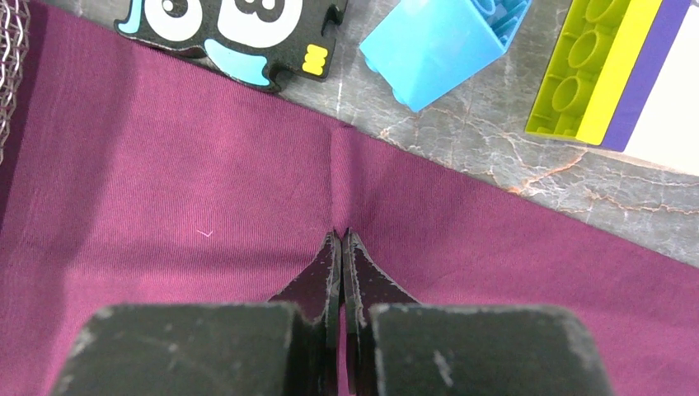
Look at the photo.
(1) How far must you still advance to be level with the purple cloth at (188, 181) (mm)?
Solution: ~11mm.
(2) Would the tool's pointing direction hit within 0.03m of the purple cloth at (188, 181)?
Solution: No.
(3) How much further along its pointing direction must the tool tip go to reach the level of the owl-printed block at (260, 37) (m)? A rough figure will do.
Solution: ~0.03m.
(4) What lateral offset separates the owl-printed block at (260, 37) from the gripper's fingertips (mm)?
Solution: Left by 27mm.
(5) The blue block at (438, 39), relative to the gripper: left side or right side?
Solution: Right.
